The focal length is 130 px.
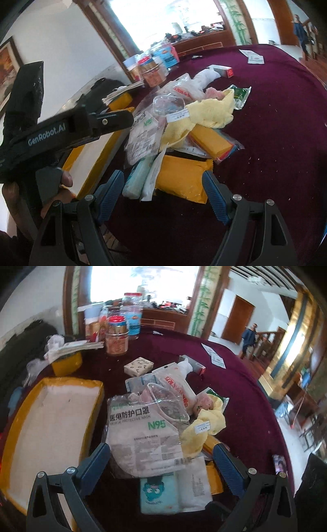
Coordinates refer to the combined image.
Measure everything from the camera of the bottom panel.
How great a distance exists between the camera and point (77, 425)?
0.664 feet

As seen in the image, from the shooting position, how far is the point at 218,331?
366.0cm

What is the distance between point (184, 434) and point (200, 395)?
11.6 centimetres

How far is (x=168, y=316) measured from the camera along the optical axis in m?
0.99

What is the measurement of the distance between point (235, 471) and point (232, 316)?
16.983 feet

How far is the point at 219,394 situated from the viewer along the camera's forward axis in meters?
0.35

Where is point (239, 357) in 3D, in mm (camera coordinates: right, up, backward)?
(2041, 1302, -2652)

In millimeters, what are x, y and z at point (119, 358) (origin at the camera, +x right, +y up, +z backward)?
(-140, 164, -381)

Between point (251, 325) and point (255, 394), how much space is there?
4855 millimetres

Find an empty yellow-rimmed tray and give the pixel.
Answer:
(51, 421)

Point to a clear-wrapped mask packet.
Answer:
(143, 435)

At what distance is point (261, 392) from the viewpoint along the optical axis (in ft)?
1.38

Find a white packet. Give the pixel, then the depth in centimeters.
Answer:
(193, 487), 14.0 centimeters

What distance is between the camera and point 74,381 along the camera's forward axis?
235 millimetres

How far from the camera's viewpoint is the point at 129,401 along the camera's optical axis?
0.25m

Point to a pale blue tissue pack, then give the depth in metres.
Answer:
[158, 495], 0.137 metres

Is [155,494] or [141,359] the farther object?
[141,359]

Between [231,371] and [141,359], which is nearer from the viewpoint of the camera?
[141,359]

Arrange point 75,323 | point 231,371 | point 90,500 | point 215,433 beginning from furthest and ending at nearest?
point 75,323, point 231,371, point 215,433, point 90,500

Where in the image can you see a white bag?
[177, 388]

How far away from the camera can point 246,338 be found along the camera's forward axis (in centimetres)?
215.8

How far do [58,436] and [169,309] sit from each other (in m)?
1.32

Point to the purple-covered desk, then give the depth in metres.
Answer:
(234, 380), 0.430 metres
